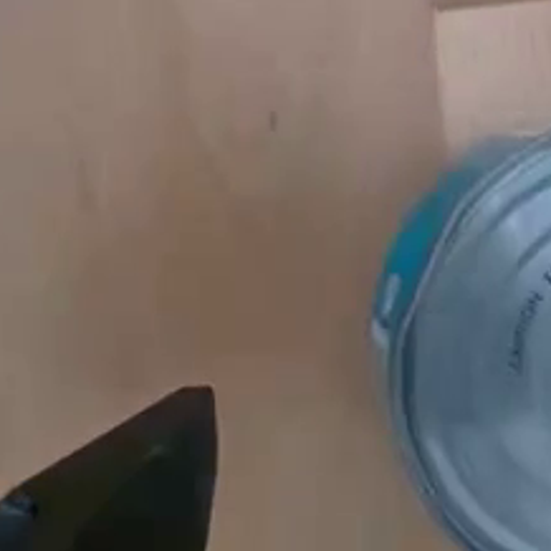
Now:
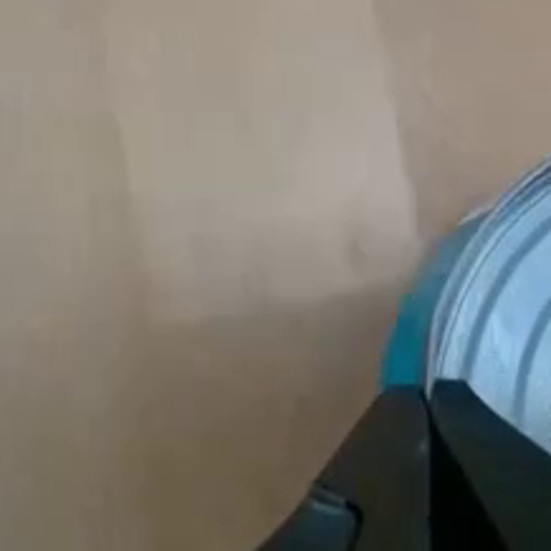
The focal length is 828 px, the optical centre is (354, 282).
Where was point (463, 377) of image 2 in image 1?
moved
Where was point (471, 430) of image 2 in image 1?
on the gripper
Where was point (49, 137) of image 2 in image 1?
out of view
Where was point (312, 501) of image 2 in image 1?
on the gripper
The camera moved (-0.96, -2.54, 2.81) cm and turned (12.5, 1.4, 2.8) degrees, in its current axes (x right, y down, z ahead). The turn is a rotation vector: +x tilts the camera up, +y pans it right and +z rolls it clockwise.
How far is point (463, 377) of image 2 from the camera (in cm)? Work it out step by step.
Match in image 1: it moved, so can't triangulate
Depth ≈ 11.1 cm
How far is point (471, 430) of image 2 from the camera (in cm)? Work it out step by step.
Match in image 1: it moves with the camera, so can't triangulate
Depth ≈ 9.0 cm
